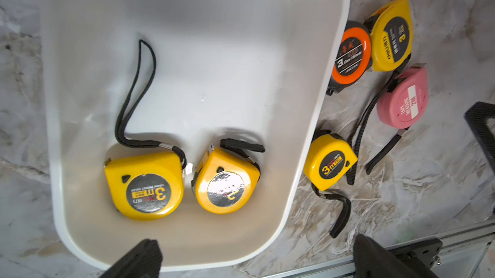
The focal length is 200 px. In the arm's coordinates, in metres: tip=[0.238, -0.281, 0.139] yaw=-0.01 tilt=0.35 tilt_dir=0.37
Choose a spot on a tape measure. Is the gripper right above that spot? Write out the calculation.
Tape measure: at (227, 176)
Where the gripper would land: (221, 153)
Error right in the image ≈ 0.003 m
Error up in the image ≈ -0.021 m
Image right, in the arm's axes = (cos(yaw), sin(yaw)) = (cos(-0.01), sin(-0.01)) = (1.000, -0.010)
Image up, in the arm's axes = (-sin(yaw), cos(yaw)) = (0.010, 1.000)
Move = error right × image right + error up × image up = 0.003 × (1.000, -0.010) + (-0.021) × (0.010, 1.000) = (0.003, -0.021) m
Target = tip + move = (0.238, -0.281) + (0.003, -0.021) = (0.241, -0.302) m
Length of the move = √(0.003² + (-0.021)²) = 0.021 m
Lined up (within 0.02 m)? 0.021 ≥ 0.02, so no
